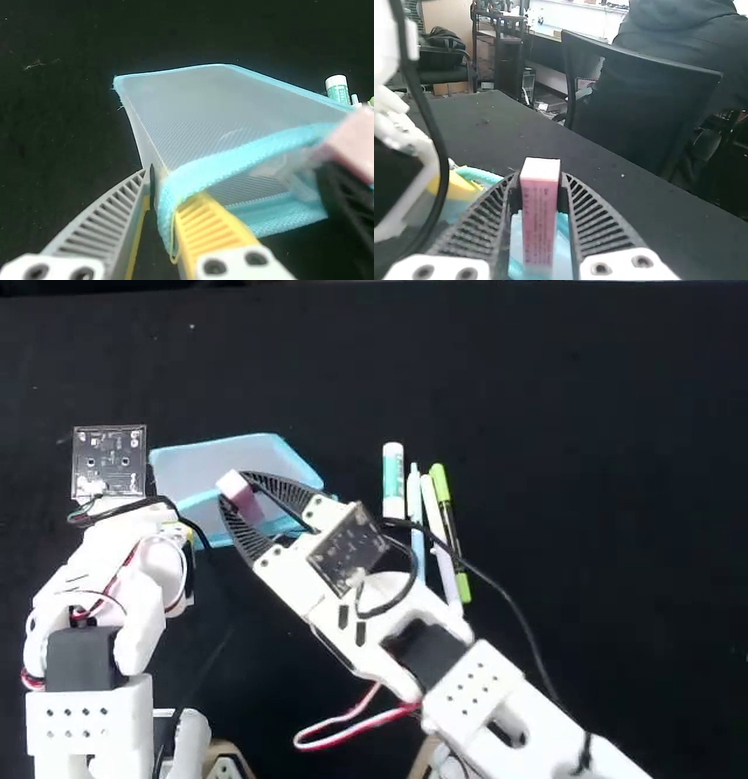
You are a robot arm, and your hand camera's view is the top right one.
Please compare the chair at (648, 110) and pixel (529, 224) and say which is nearer to the camera. Format: JSON
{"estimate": "pixel (529, 224)"}

Estimate how far from the lens pixel (665, 210) is. Give it in inches. Format: JSON
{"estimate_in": 14.6}

Camera-to-pixel (476, 265) range in inches? Format: JSON
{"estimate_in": 2.8}

Is pixel (639, 84) in front of the eraser at (538, 222), as seen from the camera? Format: JSON
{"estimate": false}

